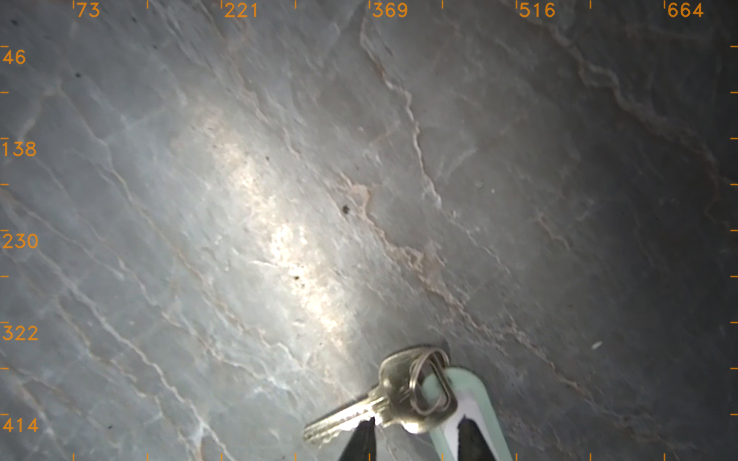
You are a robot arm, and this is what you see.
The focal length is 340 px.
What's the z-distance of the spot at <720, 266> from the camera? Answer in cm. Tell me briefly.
Close to 8.5 cm.
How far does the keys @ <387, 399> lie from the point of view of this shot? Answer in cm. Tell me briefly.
Roughly 10.8 cm.
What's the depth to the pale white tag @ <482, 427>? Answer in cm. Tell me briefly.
Somewhere near 10.4 cm.
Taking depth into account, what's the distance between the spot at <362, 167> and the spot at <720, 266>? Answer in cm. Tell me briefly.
Looks like 10.7 cm.
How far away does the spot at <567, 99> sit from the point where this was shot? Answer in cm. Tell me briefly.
8.7 cm, roughly.
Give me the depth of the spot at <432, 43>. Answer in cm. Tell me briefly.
About 9.1 cm.
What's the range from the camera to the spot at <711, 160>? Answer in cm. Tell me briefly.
Somewhere near 8.2 cm.
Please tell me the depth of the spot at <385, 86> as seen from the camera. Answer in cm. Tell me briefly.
About 9.5 cm.
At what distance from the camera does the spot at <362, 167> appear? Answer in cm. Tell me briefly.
9.9 cm or so.
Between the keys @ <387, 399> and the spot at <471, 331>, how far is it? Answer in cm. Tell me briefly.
Roughly 3.4 cm.
